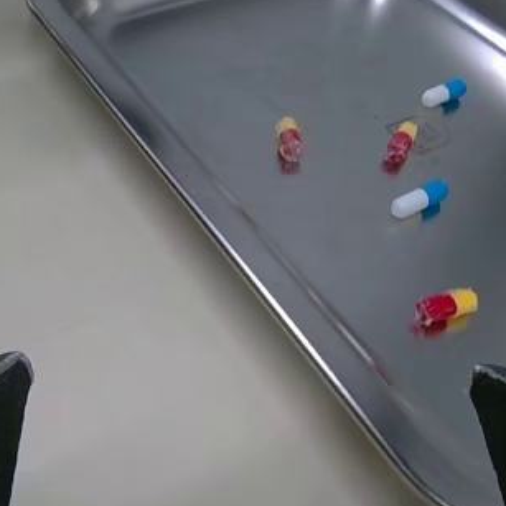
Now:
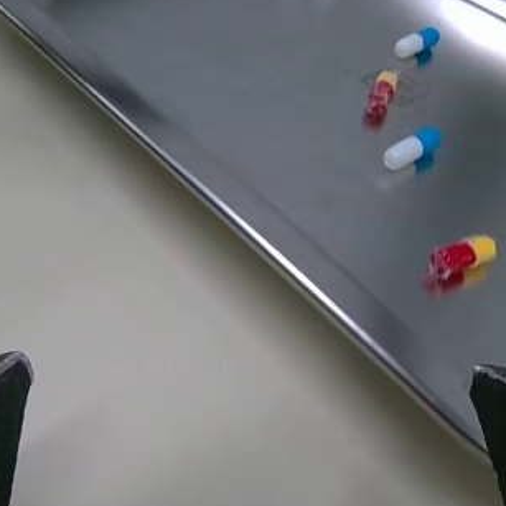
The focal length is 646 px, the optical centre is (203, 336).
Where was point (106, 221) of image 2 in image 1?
[133, 246]
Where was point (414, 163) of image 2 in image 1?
[420, 213]
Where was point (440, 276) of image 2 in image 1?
[424, 322]
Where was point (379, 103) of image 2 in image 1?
[397, 152]
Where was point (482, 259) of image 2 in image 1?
[463, 311]
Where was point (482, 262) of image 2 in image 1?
[463, 313]
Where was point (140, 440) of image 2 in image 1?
[137, 445]
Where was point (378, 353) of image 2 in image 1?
[342, 393]
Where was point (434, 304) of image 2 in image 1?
[417, 346]
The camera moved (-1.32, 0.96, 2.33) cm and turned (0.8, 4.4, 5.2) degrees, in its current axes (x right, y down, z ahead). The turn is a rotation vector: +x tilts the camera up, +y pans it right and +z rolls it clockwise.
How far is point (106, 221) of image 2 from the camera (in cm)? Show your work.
Same point in image 1: (133, 246)
Lens distortion: small
With the camera's turn undone = (133, 246) rotated by (-0.8, -4.4, -5.2) degrees = (75, 263)
Shift in y = 263 − 221 = 42 px
Pixels from centre = 263 − 336 = -73 px
Depth = (focal length × move down − pixels from centre × move ahead) / shift = (646 × 0.96 − (-73) × 2.33) / 42 = (620.16 − (-170.09)) / 42 = 790.25 / 42 = 18.8 cm
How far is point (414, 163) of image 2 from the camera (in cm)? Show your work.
Same point in image 1: (420, 213)
Lens distortion: small
With the camera's turn undone = (420, 213) rotated by (-0.8, -4.4, -5.2) degrees = (354, 208)
Shift in x = 354 − 414 = -60 px
Pixels from centre = 354 − 203 = 151 px
Depth = (focal length × move right − pixels from centre × move ahead) / shift = (646 × (-1.32) − 151 × 2.33) / (-60) = (-852.72 − 351.83) / (-60) = -1204.55 / (-60) = 20.1 cm
